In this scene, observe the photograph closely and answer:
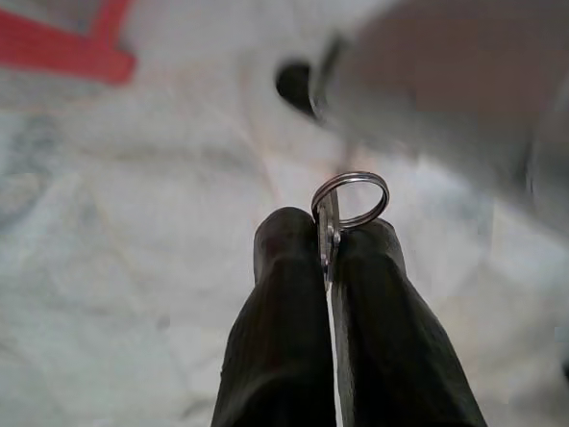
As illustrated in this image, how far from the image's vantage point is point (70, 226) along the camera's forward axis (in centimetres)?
72.9

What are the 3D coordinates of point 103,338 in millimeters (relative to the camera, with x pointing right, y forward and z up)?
(-389, 845, -267)

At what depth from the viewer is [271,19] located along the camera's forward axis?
575 millimetres

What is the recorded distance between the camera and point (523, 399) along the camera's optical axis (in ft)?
2.93

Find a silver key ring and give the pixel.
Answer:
(351,197)

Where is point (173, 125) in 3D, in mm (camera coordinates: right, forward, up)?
(-179, 642, 142)

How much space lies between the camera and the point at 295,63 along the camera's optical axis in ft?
1.96

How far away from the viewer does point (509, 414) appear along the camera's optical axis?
0.91 meters

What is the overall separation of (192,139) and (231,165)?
7.5cm

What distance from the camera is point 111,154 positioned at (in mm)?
665

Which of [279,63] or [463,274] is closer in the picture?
[279,63]

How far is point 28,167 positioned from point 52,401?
1.900 feet

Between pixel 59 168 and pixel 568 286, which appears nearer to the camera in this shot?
pixel 59 168

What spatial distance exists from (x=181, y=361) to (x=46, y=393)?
34.3 centimetres

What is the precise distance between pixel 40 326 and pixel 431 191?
84.3 cm

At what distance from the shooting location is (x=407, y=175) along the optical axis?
66.2 centimetres

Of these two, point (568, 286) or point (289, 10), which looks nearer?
point (289, 10)

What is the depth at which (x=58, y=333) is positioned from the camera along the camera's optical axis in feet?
2.79
